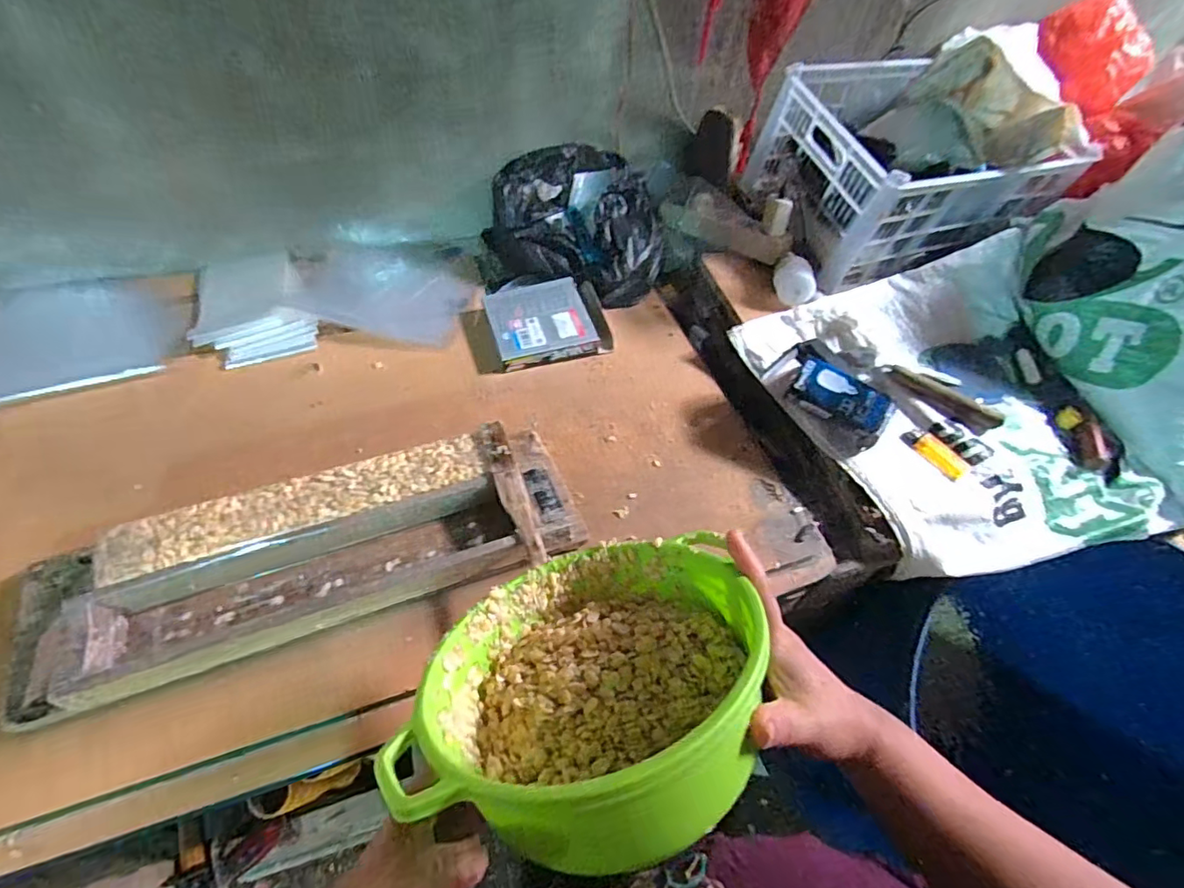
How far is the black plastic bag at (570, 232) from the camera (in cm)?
86.1
